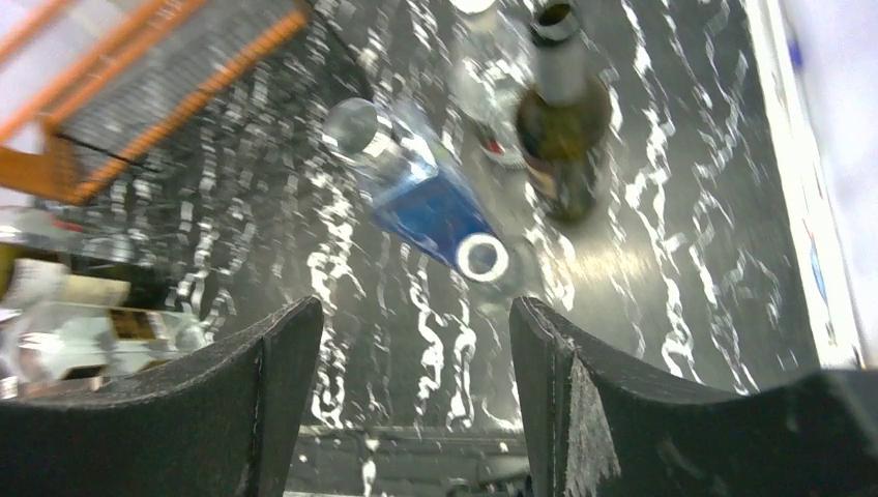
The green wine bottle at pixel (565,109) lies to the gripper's right.
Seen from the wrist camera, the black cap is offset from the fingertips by 7.0 cm to the right.
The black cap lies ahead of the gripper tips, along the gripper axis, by 15.5 cm.
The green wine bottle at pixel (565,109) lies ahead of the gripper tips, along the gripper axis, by 18.1 cm.
